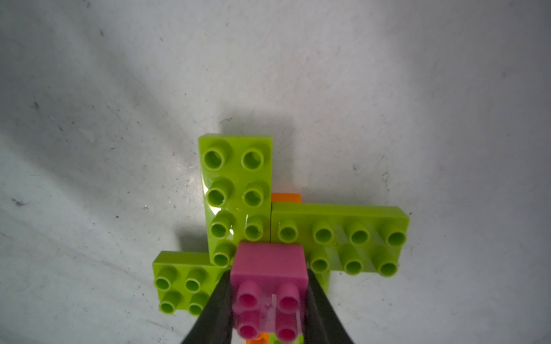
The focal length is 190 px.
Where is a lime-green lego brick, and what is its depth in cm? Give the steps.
Position in the image: (351, 238)
Edge pixels: (271, 236), (404, 242)
Apparent span = √((404 − 271)² + (242 − 236)²) = 133 px
True span ≈ 6.0 cm
Depth = focal length × true span / apparent span = 190 × 6.0 / 133 = 8.6 cm
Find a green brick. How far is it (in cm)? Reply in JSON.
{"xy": [184, 273], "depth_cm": 10.1}
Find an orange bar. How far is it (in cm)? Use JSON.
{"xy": [278, 197], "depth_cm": 10.3}
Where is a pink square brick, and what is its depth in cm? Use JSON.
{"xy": [268, 276], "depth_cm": 7.7}
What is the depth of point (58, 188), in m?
0.112
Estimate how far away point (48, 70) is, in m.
0.092
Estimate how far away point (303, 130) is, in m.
0.096
